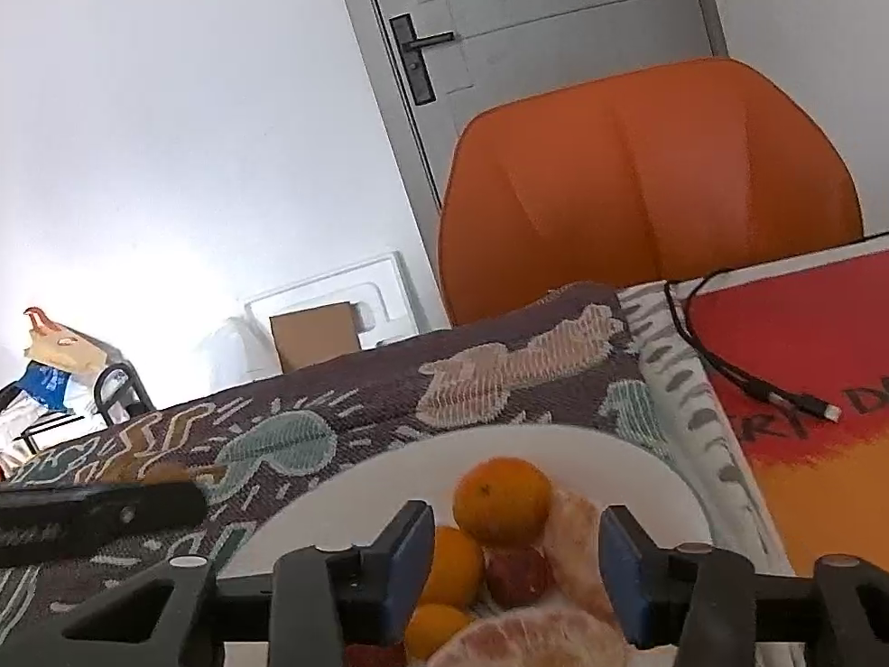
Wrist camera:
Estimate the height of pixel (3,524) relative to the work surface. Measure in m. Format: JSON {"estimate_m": 0.146}
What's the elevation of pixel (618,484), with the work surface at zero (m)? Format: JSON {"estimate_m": 0.037}
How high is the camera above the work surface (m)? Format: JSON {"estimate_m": 0.204}
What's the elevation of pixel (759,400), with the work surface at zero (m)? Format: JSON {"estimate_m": 0.000}
